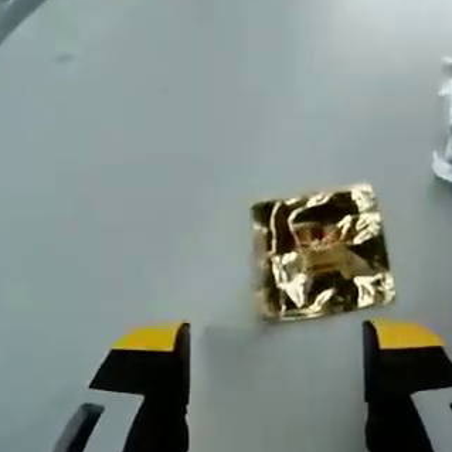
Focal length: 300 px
### How broad is the crinkled gold foil square, in metres? No need to be exact.
0.06 m

### What depth does the camera see the crinkled gold foil square at, in metres? No need to be exact.
0.14 m

